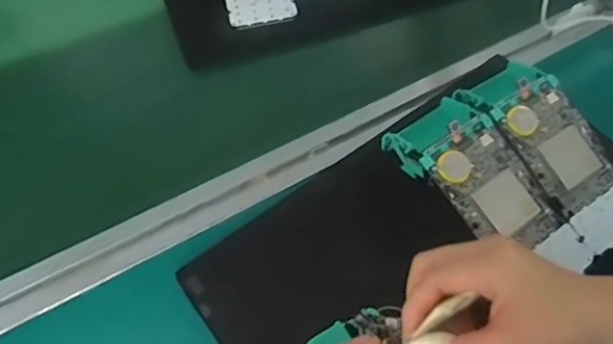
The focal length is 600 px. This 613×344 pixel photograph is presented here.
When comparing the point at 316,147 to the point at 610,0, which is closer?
the point at 316,147

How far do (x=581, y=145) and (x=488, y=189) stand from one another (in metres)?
0.090

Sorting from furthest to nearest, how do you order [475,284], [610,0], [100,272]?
[610,0], [100,272], [475,284]

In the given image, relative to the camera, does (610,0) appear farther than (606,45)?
Yes

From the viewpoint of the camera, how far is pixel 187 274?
0.455 m

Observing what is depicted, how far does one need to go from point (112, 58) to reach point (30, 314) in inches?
10.15

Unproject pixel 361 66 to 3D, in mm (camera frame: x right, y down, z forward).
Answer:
(59, -113, 629)

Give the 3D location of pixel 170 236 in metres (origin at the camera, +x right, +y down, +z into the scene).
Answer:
(-0.104, 0.049, 0.499)

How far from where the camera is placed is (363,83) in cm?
63.3

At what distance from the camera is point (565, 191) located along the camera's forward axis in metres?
0.437

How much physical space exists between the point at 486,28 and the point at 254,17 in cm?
25.8

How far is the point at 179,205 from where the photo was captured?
1.674 feet

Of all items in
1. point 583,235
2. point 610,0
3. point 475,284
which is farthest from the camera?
point 610,0

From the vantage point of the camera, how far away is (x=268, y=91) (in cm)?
60.7

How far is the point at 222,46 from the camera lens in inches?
23.88

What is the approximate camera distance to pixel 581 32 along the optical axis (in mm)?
568

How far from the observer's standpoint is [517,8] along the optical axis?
2.117 ft

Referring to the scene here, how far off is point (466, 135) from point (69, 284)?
0.319 meters

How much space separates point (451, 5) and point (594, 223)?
1.039 feet

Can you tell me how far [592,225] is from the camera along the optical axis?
43.3 centimetres

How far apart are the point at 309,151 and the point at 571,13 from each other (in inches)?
11.87

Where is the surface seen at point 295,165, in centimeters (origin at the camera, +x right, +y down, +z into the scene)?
(-0.8, -0.6, 51.5)
